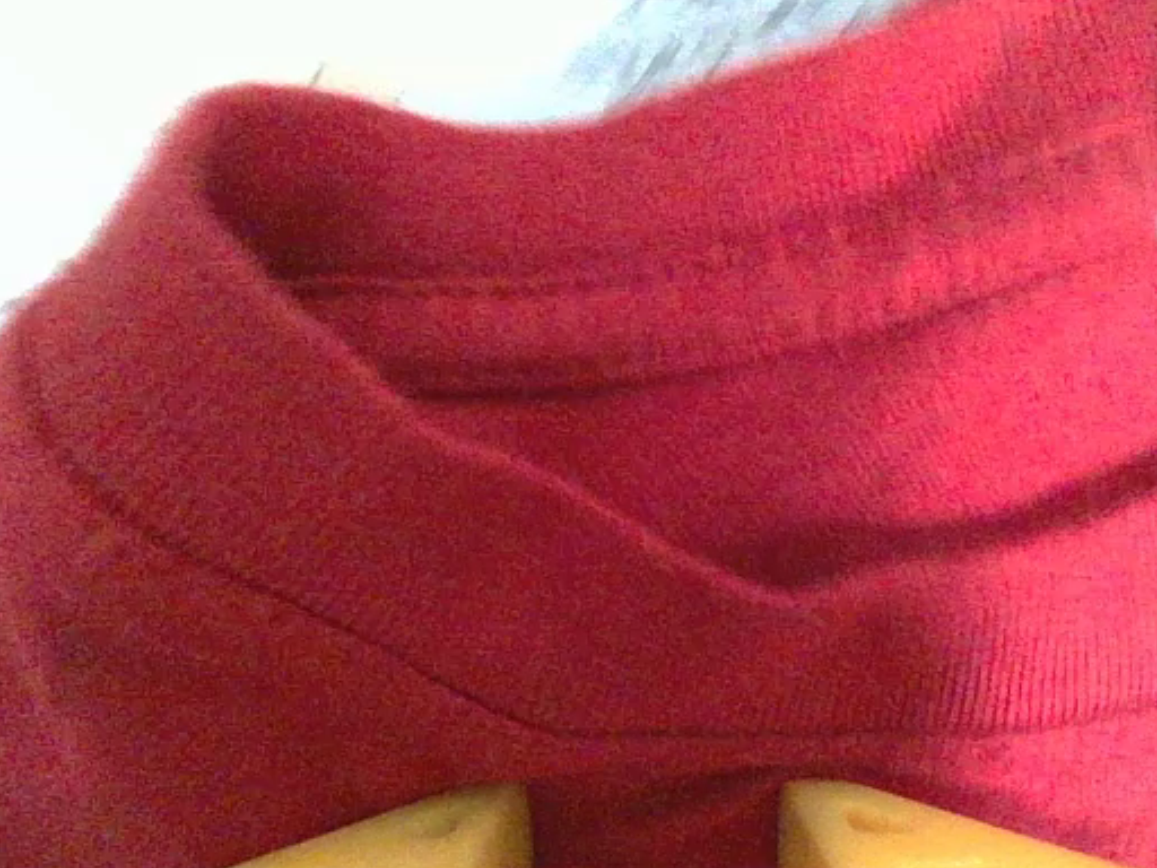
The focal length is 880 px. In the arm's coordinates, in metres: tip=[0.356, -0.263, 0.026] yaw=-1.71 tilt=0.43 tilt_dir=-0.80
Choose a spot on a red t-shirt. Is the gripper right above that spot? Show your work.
Red t-shirt: at (692, 450)
Where the gripper would land: (655, 814)
Error right in the image: about 0.004 m
Error up in the image: about 0.039 m
Image right, in the arm's axes = (cos(yaw), sin(yaw)) = (cos(-1.71), sin(-1.71)) = (-0.139, -0.990)
Image up, in the arm's axes = (-sin(yaw), cos(yaw)) = (0.990, -0.139)
Move = error right * image right + error up * image up = 0.004 * (-0.139, -0.990) + 0.039 * (0.990, -0.139) = (0.038, -0.009) m
New position = tip + move = (0.356, -0.263) + (0.038, -0.009) = (0.394, -0.272) m
Distance to move = sqrt(0.038^2 + (-0.009)^2) = 0.039 m
Lined up (within 0.02 m)? 0.039 >= 0.02, so no
